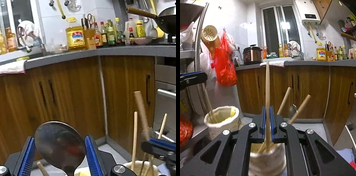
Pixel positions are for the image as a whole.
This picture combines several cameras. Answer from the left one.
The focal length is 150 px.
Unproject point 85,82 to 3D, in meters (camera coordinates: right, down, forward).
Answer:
(-0.017, -0.041, 1.066)

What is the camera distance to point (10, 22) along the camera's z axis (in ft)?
4.47

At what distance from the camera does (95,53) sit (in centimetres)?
103.3

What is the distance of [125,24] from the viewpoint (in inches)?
54.20

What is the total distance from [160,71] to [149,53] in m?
0.09

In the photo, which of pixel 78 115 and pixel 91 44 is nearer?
pixel 78 115

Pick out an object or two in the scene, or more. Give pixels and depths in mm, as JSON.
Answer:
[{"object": "grey counter", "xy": [61, 58], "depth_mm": 934}, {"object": "metal spoon", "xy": [61, 145], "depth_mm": 117}]

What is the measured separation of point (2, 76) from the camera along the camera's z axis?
0.80 meters

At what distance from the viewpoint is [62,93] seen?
99.8cm

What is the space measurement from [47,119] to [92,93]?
362 mm

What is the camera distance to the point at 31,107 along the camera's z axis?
0.92 metres

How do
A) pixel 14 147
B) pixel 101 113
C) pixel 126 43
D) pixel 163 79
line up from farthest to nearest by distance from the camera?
pixel 126 43 > pixel 101 113 > pixel 14 147 > pixel 163 79

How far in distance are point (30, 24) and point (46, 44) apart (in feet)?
0.86

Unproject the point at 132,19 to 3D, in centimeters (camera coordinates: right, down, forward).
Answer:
(45.4, -66.8, 135.3)

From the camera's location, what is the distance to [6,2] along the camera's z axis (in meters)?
1.31

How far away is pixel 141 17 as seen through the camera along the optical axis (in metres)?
1.21

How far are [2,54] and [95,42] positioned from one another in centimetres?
87.5

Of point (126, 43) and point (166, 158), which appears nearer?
point (166, 158)
